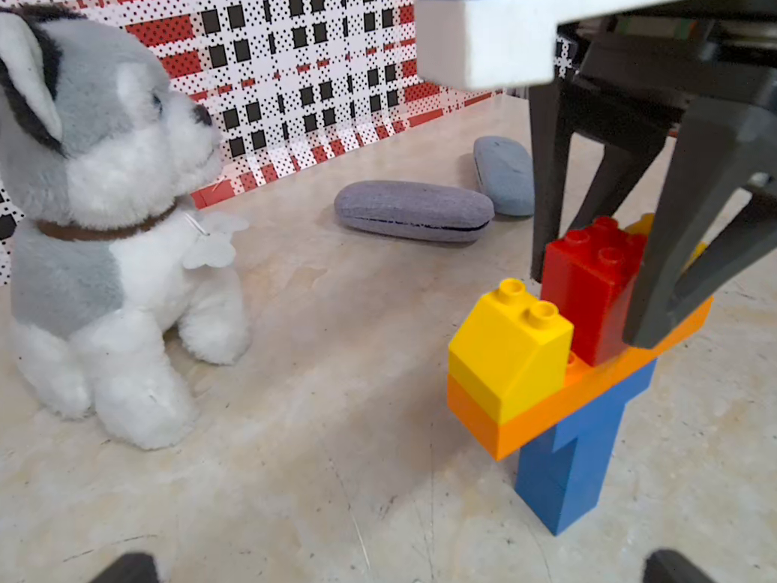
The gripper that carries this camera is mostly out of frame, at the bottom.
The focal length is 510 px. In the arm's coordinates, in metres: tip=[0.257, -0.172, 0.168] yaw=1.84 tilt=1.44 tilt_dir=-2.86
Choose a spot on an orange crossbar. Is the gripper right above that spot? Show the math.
Orange crossbar: pixel (539, 411)
Spot straight below the gripper: below the picture
Offset right in the picture ≈ 0.053 m
Offset up in the picture ≈ 0.086 m
Picture right, in the arm's axes = (cos(yaw), sin(yaw)) = (cos(1.84), sin(1.84)) = (-0.266, 0.964)
Picture up, in the arm's axes = (-sin(yaw), cos(yaw)) = (-0.964, -0.266)
Move = offset right * picture right + offset up * picture up = 0.053 * (-0.266, 0.964) + 0.086 * (-0.964, -0.266) = (-0.097, 0.028) m
Goal = tip + move = (0.257, -0.172) + (-0.097, 0.028) = (0.160, -0.144) m
Length of the move = sqrt((-0.097)^2 + 0.028^2) = 0.101 m
Lined up (within 0.02 m)? 0.101 >= 0.02, so no
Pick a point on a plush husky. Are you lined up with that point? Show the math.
Plush husky: pixel (112, 220)
Spot straight below the gripper: below the picture
Offset right in the picture ≈ -0.159 m
Offset up in the picture ≈ 0.202 m
Picture right, in the arm's axes = (cos(yaw), sin(yaw)) = (cos(1.84), sin(1.84)) = (-0.266, 0.964)
Picture up, in the arm's axes = (-sin(yaw), cos(yaw)) = (-0.964, -0.266)
Move = offset right * picture right + offset up * picture up = -0.159 * (-0.266, 0.964) + 0.202 * (-0.964, -0.266) = (-0.152, -0.207) m
Goal = tip + move = (0.257, -0.172) + (-0.152, -0.207) = (0.105, -0.379) m
Length of the move = sqrt((-0.152)^2 + (-0.207)^2) = 0.257 m
Lined up (within 0.02 m)? 0.257 >= 0.02, so no
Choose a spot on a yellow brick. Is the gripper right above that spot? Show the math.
Yellow brick: pixel (513, 346)
Spot straight below the gripper: below the picture
Offset right in the picture ≈ 0.041 m
Offset up in the picture ≈ 0.090 m
Picture right, in the arm's axes = (cos(yaw), sin(yaw)) = (cos(1.84), sin(1.84)) = (-0.266, 0.964)
Picture up, in the arm's axes = (-sin(yaw), cos(yaw)) = (-0.964, -0.266)
Move = offset right * picture right + offset up * picture up = 0.041 * (-0.266, 0.964) + 0.090 * (-0.964, -0.266) = (-0.098, 0.016) m
Goal = tip + move = (0.257, -0.172) + (-0.098, 0.016) = (0.159, -0.156) m
Length of the move = sqrt((-0.098)^2 + 0.016^2) = 0.099 m
Lined up (within 0.02 m)? 0.099 >= 0.02, so no
